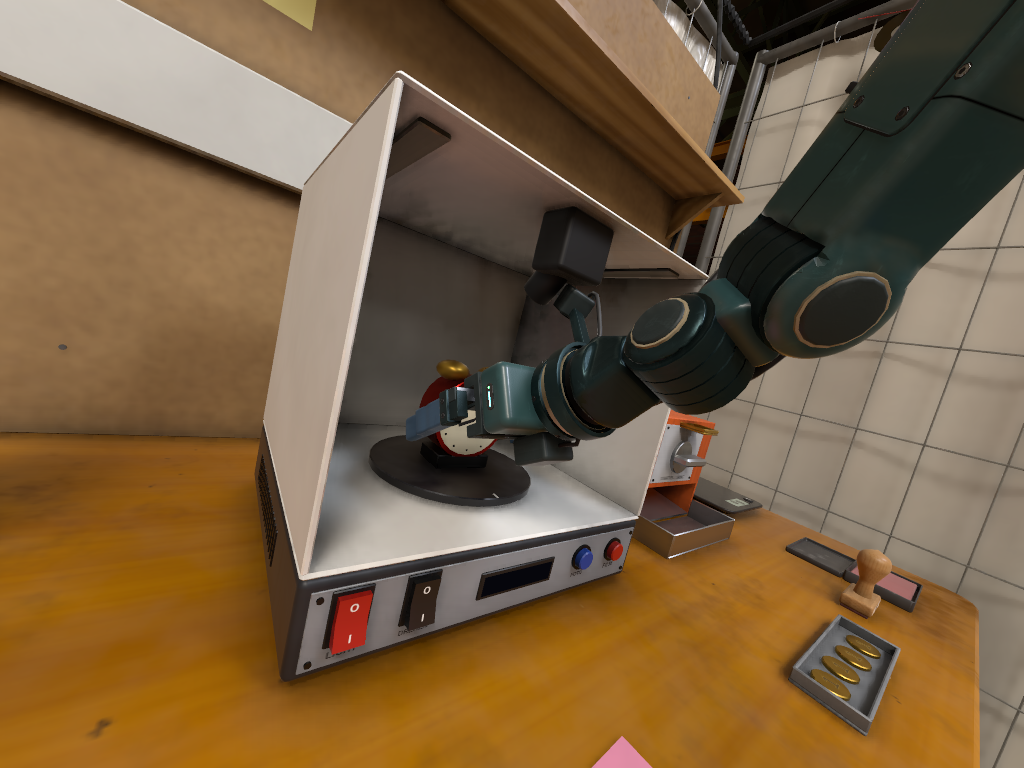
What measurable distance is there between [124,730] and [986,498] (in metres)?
1.253

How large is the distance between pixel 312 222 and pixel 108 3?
12.96 inches

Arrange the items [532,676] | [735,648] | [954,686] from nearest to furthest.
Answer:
[532,676] < [735,648] < [954,686]

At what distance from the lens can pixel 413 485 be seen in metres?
0.316

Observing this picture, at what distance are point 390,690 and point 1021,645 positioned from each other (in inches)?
44.52

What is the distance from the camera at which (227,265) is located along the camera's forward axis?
47.5cm

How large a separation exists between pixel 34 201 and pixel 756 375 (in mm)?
664

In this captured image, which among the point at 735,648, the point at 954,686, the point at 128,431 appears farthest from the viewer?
the point at 128,431

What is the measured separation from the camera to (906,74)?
5.13 inches

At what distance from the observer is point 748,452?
3.476ft

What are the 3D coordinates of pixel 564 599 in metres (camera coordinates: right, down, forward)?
(0.049, 0.201, 0.349)

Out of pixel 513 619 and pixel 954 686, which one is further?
pixel 954 686

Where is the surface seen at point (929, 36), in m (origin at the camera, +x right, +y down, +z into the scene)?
(0.140, -0.117, 0.126)

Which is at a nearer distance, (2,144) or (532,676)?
(532,676)

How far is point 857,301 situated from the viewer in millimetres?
152

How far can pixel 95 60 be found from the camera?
1.198 ft

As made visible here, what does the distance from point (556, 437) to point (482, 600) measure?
136mm

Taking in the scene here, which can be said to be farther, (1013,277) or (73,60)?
(1013,277)

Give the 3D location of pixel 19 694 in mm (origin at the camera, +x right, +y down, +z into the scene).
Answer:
(-238, 150, 181)

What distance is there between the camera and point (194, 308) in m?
0.466

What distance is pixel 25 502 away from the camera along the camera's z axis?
30.6cm

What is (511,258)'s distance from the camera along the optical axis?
486mm

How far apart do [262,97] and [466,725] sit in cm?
64.2
